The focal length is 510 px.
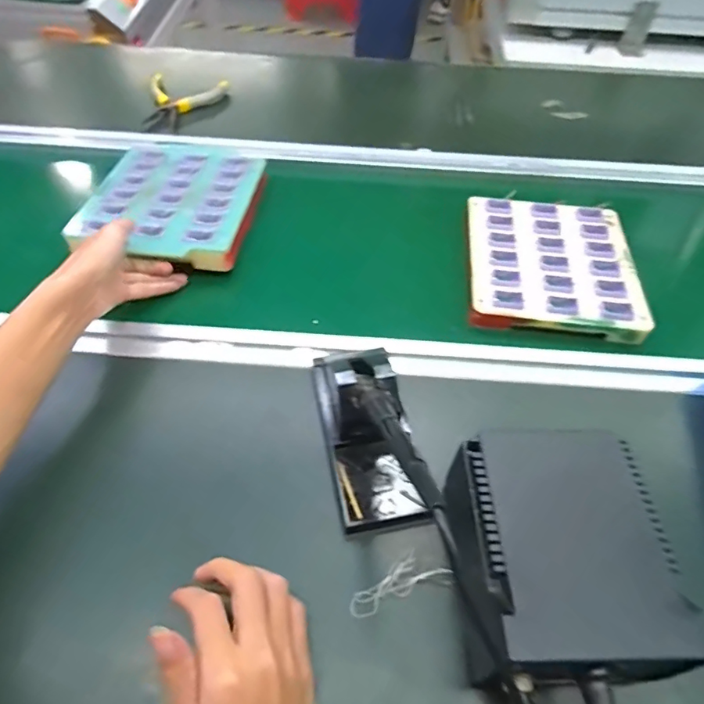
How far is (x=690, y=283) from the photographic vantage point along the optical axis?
944 millimetres

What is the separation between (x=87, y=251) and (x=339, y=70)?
81.8 cm

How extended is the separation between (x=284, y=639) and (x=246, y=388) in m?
0.227

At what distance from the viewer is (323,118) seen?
3.589 ft

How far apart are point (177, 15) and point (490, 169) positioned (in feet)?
3.793

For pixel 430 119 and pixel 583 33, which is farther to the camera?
pixel 430 119

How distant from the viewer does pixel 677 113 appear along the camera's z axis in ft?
3.178

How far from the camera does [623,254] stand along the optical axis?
1.854ft

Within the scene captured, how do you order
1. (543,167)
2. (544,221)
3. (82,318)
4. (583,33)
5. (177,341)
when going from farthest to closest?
(583,33) → (543,167) → (544,221) → (177,341) → (82,318)

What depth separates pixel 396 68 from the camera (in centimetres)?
105.0

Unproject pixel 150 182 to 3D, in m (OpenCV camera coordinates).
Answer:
(-0.239, -0.201, 0.602)

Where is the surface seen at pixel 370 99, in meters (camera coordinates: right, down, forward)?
(0.039, -0.536, 1.078)

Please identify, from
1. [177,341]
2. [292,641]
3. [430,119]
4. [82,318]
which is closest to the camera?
[292,641]

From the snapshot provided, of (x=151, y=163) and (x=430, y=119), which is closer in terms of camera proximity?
(x=151, y=163)

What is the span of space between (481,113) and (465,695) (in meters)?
1.081

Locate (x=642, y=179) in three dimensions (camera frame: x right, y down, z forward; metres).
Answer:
(0.394, -0.234, 0.689)

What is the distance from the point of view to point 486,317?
0.520 meters

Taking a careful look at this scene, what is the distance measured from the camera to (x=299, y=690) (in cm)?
29.8

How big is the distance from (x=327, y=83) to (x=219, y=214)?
637 millimetres

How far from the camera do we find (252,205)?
1.971 ft

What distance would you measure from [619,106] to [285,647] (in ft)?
3.724

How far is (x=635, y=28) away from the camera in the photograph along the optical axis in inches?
35.31

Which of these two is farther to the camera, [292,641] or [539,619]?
[292,641]
